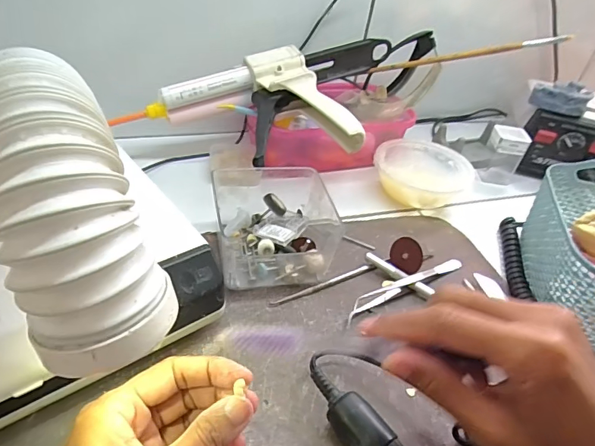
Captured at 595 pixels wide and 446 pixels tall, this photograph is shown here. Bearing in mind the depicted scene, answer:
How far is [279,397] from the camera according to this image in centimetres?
30.1

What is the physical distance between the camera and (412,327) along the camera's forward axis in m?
0.23

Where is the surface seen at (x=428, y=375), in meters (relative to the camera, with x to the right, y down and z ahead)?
(0.064, 0.074, 0.223)

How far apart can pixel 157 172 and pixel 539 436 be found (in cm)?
40.6

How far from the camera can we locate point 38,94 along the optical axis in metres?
0.18

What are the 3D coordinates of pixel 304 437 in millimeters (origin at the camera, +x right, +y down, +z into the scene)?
(4, 134, 281)

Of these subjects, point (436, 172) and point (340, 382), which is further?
point (436, 172)

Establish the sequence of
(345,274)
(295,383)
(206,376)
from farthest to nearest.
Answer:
(345,274) > (295,383) > (206,376)

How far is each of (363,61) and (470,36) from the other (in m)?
0.34

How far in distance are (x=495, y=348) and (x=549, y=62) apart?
0.59m

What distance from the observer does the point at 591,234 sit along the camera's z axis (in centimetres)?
41.4

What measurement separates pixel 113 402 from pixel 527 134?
0.51 meters

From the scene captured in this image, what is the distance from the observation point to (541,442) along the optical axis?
21.0cm

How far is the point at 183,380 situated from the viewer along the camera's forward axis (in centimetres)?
23.7

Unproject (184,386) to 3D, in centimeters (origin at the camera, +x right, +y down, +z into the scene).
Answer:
(-6.1, 8.7, 23.8)

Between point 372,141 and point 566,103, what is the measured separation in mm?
220

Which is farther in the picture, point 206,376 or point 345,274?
point 345,274

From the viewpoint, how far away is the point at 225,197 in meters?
0.41

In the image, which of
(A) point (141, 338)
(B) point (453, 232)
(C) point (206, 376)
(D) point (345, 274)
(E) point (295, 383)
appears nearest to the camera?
(A) point (141, 338)

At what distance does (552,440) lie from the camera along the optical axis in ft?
0.69

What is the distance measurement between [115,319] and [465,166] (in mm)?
420

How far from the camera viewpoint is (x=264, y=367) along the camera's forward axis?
1.036 feet

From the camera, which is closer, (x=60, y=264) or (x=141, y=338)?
(x=60, y=264)
